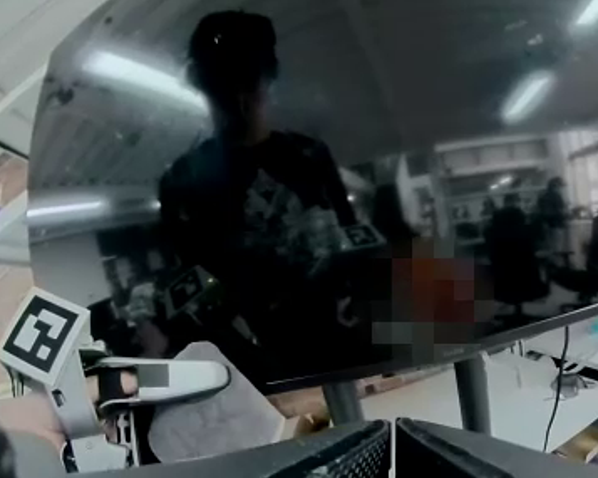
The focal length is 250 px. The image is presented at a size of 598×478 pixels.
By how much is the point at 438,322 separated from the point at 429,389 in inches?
32.88

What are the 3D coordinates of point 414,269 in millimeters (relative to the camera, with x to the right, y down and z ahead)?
(97, 24, 199)

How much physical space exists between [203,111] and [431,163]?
232mm

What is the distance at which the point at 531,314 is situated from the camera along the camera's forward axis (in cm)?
15.8

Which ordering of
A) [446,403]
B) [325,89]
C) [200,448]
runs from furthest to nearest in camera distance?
1. [446,403]
2. [325,89]
3. [200,448]

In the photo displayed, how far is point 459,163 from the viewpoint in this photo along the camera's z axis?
0.192 meters

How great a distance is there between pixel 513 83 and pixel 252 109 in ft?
0.839

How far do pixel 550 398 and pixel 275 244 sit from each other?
0.894 meters

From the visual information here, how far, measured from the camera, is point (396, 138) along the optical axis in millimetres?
211

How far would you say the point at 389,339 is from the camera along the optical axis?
201mm

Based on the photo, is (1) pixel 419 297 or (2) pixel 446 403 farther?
(2) pixel 446 403

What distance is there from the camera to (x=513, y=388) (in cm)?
54.3

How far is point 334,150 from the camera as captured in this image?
8.96 inches

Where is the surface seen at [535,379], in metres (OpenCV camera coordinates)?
(0.798, 0.472, 0.521)

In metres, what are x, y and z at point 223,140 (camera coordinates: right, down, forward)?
(-0.076, -0.097, 0.263)

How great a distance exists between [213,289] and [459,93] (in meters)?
0.299

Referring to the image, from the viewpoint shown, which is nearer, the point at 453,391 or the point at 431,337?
the point at 431,337

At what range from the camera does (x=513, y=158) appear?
176 mm

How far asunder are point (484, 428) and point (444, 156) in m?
0.395

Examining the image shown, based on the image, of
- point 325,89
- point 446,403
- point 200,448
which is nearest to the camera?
point 200,448

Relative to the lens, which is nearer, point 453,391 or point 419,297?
point 419,297

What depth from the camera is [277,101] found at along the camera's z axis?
248 mm

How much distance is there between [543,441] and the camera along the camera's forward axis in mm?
284
